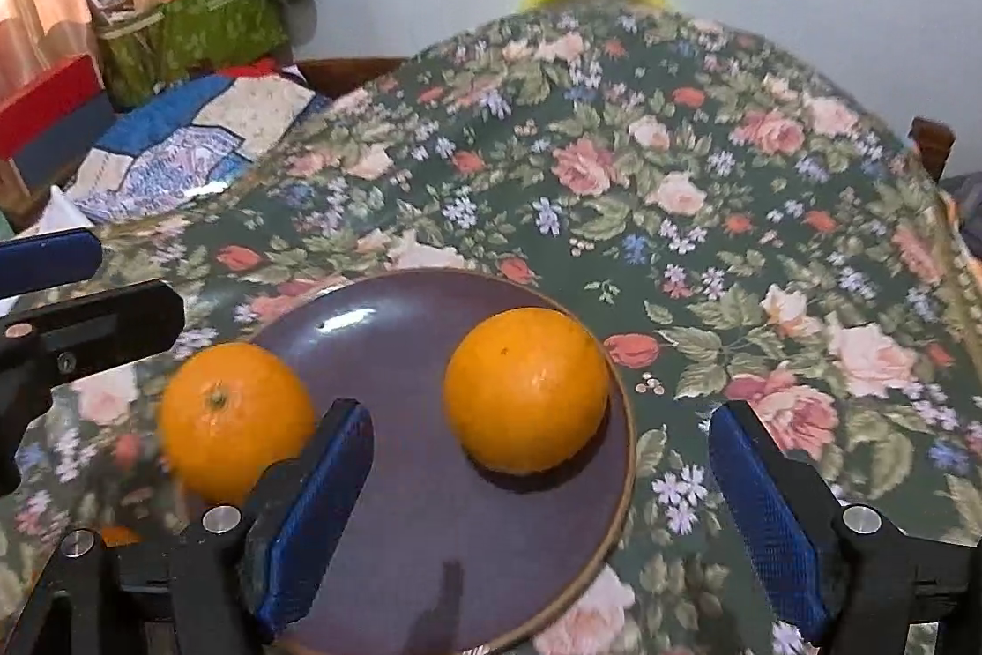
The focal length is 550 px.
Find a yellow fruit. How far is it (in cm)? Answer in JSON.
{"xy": [526, 379], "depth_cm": 19.0}
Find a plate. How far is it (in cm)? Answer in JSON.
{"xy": [453, 561], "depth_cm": 18.0}
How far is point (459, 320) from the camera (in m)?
0.26
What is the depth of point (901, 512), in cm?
18.6
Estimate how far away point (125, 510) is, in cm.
18.1
